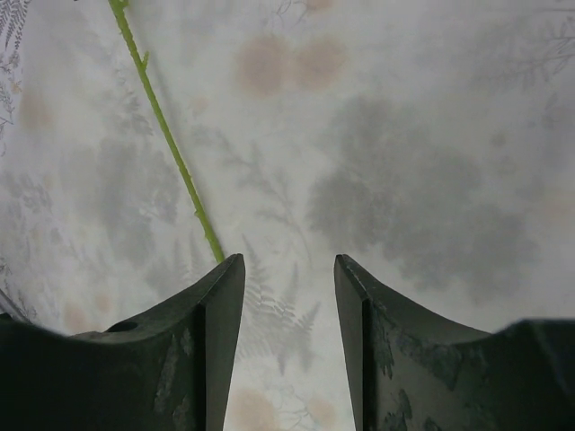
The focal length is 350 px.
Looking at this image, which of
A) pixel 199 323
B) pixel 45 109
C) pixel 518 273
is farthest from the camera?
pixel 45 109

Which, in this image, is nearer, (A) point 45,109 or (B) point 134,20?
(B) point 134,20

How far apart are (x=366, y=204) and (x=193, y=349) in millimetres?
141

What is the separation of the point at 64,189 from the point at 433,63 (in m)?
0.34

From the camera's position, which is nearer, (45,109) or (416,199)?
(416,199)

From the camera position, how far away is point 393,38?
183 mm

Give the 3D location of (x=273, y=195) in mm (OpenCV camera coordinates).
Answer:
(-11, -15, 225)

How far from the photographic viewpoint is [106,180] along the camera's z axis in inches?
12.01

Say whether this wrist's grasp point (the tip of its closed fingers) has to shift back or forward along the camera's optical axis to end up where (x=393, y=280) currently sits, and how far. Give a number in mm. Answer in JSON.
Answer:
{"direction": "forward", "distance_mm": 43}

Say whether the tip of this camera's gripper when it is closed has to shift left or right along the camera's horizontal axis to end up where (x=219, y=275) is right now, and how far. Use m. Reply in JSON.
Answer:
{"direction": "left", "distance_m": 0.022}

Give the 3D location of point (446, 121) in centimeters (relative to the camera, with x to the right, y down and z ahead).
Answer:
(7.8, -4.9, 17.4)

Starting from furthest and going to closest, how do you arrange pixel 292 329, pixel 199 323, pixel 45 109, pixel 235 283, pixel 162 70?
pixel 45 109, pixel 162 70, pixel 292 329, pixel 235 283, pixel 199 323

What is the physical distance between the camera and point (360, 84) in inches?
7.62

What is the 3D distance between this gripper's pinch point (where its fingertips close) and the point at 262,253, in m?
0.09

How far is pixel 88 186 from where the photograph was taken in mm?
319

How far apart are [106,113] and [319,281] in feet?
0.77

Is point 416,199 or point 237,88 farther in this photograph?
point 237,88

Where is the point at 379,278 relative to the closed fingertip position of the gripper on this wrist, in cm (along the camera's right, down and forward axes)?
(5.1, 1.4, 4.7)

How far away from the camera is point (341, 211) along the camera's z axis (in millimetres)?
204

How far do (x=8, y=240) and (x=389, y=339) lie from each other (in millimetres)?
480

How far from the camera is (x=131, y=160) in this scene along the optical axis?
288 mm

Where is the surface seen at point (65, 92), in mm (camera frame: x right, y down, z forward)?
(-211, -119, 325)

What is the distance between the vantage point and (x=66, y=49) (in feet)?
1.05

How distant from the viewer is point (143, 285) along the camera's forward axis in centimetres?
29.2

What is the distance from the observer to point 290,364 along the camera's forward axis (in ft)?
0.75

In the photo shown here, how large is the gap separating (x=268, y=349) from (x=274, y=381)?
0.02m

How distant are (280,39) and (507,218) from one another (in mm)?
163
